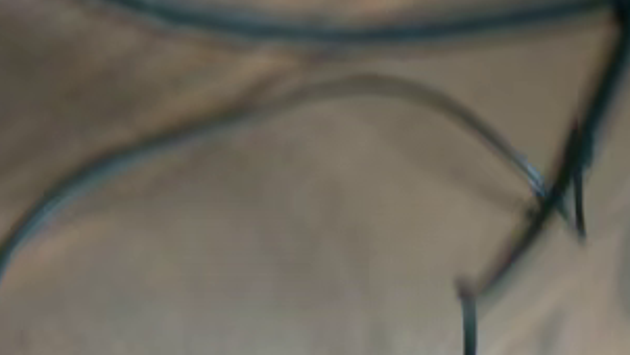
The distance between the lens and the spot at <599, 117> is 39.1 cm.
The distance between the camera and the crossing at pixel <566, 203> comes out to 36.9 cm.
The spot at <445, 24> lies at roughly 37.8 cm from the camera.
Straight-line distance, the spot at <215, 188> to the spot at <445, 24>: 15.9 cm.
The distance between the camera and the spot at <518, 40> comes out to 38.9 cm.
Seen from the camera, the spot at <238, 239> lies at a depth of 31.8 cm.
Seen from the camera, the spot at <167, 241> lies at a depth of 31.0 cm.
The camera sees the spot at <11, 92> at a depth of 31.1 cm.
